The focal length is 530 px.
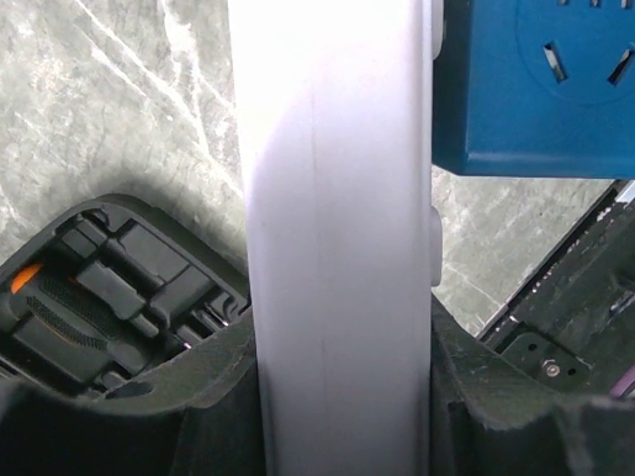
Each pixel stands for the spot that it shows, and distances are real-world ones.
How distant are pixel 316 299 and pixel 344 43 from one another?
0.04 m

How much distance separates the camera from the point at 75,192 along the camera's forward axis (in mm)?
334

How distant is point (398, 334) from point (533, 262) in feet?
0.95

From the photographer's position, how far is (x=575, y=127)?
0.314 feet

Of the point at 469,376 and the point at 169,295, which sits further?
the point at 169,295

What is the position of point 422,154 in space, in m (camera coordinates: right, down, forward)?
(0.016, -0.013, 0.080)

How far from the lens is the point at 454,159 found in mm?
100

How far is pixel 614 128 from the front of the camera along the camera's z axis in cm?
9.6

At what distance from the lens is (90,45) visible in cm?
29.8

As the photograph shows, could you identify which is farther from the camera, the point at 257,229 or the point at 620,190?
the point at 620,190

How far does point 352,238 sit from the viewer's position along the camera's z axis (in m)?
0.08

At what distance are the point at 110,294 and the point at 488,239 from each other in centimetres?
23.7

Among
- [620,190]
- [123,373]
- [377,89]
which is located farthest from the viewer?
[123,373]

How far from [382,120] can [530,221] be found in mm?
284

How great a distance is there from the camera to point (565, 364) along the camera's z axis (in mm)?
368

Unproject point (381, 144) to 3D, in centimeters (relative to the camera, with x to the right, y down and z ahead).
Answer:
(1.0, -1.4, 7.9)

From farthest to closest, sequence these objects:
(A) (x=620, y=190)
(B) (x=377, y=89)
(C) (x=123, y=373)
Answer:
(C) (x=123, y=373)
(A) (x=620, y=190)
(B) (x=377, y=89)

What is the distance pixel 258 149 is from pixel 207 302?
0.27m

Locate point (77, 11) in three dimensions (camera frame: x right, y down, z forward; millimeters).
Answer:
(-124, -118, 291)

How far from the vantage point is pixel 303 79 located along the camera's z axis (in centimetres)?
7.7

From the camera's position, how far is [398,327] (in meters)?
0.09

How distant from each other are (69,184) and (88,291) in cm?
6.4

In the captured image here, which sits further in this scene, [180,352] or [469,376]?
[180,352]
